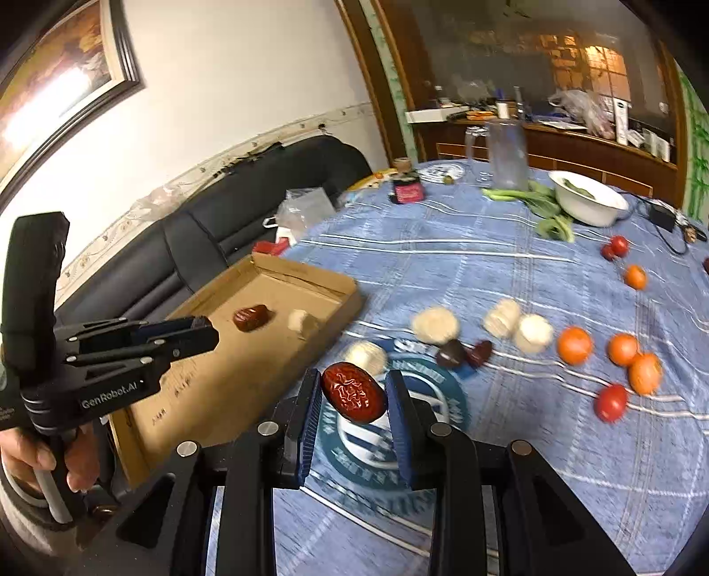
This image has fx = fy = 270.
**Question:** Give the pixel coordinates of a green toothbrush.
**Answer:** I don't see a green toothbrush.

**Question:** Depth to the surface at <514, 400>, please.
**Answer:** 0.175 m

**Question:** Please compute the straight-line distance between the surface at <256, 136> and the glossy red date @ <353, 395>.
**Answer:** 1.456 m

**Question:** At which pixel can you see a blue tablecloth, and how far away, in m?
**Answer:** <443, 266>, 0.320 m

